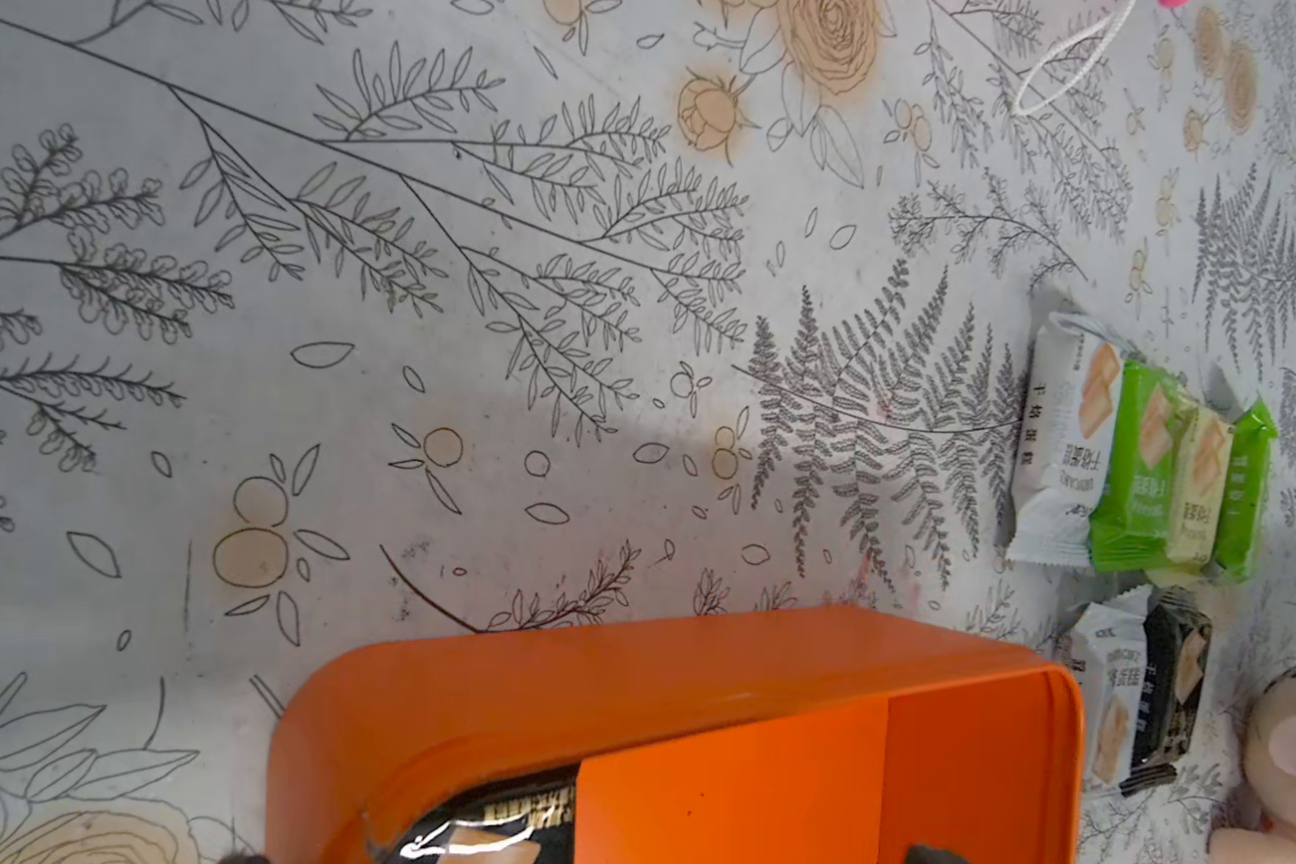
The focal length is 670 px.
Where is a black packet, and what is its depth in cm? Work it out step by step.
Pixel: (1179, 631)
Endpoints: (1154, 787), (1183, 597)
Size in the image = √((1183 − 1154)² + (787 − 597)²) = 192 px
Actual size ≈ 8.2 cm
Distance from the camera = focal length × actual size ÷ size in the image = 670 × 8.2 ÷ 192 = 28.6 cm
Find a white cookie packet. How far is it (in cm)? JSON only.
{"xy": [1106, 643], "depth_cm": 27.3}
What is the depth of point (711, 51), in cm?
17.1
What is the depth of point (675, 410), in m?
0.174
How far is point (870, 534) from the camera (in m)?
0.215
